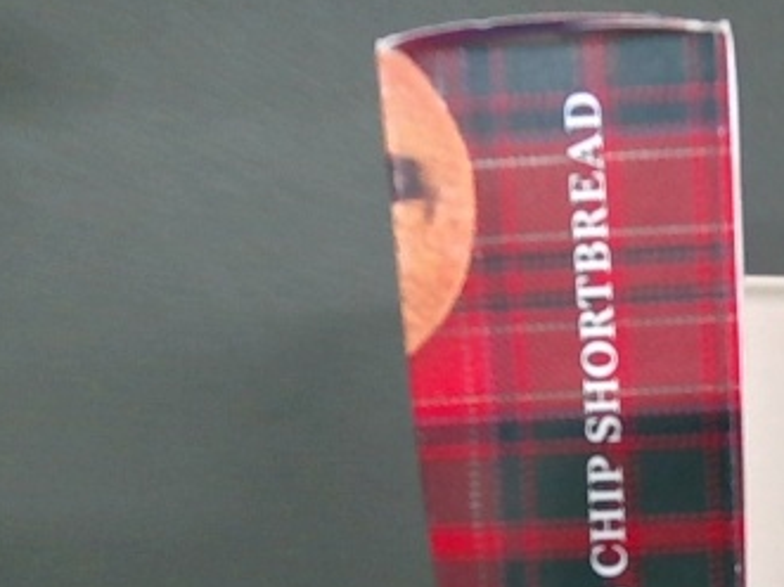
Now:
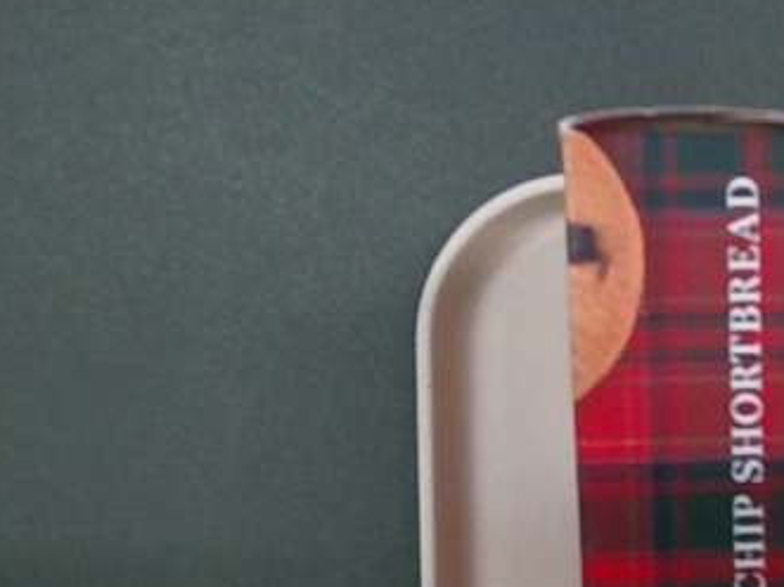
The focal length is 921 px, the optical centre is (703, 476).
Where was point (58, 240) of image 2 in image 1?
[280, 320]
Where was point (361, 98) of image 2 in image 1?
hidden
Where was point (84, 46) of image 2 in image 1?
[297, 198]
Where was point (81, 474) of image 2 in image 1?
[295, 469]
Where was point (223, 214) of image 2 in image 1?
[385, 302]
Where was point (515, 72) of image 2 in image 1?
hidden
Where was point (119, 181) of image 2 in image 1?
[319, 282]
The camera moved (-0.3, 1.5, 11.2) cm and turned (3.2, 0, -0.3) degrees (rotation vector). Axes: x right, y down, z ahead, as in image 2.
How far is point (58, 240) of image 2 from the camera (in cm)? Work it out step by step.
Same point in image 1: (280, 320)
Lens distortion: small
Without the rotation = (280, 320) rotated by (-3.2, 0, 0.3) degrees = (284, 370)
Parallax in x = 284 - 58 = 226 px
Pixels from centre = 284 - 703 = -419 px
Depth = (focal length * move right - pixels from centre * move ahead) / parallax = (921 * (-0.3) - (-419) * 11.2) / 226 = (-276.3 - (-4692.8)) / 226 = 4416.5 / 226 = 19.5 cm
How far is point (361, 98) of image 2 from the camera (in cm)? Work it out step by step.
Same point in image 1: hidden, so can't triangulate
Depth by eye ≈ 19.4 cm
